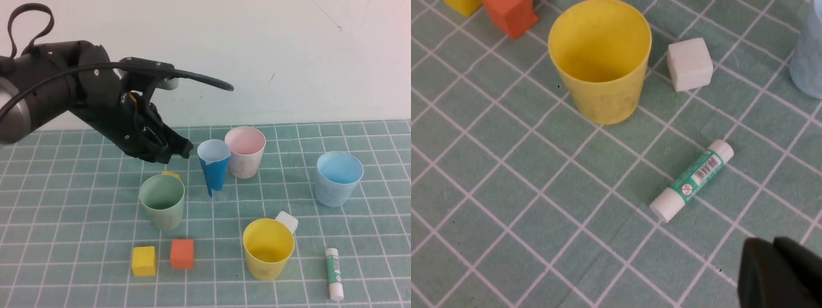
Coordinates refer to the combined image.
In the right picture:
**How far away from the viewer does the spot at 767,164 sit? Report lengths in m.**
0.379 m

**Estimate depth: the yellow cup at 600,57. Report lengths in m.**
0.392 m

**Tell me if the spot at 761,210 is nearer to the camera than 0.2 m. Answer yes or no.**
No

